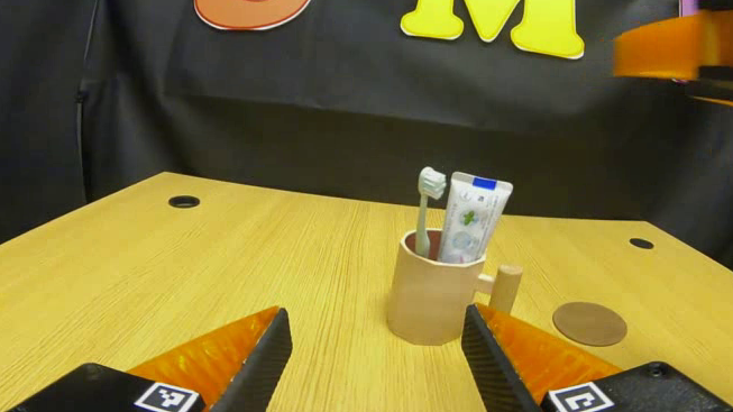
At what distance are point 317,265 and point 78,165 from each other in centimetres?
62.8

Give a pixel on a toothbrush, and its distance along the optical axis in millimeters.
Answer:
(432, 181), 236 millimeters

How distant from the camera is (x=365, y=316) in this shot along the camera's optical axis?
0.325 m

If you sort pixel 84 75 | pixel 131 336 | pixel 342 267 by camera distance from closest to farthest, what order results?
pixel 131 336 → pixel 342 267 → pixel 84 75

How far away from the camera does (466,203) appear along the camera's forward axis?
25.9cm

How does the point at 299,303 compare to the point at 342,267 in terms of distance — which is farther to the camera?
the point at 342,267

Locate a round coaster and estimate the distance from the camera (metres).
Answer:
(588, 324), 0.307 metres

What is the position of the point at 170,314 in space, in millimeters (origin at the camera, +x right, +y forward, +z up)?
(-175, 274, -115)

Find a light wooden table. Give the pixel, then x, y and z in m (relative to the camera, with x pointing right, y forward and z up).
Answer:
(141, 283), at (-0.227, 0.307, -0.095)

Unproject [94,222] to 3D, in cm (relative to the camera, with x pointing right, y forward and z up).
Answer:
(-38.2, 40.0, -4.0)

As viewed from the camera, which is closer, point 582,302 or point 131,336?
point 131,336

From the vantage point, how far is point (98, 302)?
25.6 cm

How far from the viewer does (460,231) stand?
0.268 m

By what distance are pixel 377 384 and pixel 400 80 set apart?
51.9cm

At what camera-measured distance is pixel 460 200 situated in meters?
0.260

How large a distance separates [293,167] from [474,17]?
17.62 inches

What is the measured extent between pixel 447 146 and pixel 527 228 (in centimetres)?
21.9

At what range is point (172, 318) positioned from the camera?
0.886 feet

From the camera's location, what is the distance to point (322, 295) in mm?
350

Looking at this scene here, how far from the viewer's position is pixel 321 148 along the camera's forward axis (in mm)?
625

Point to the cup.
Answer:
(430,303)
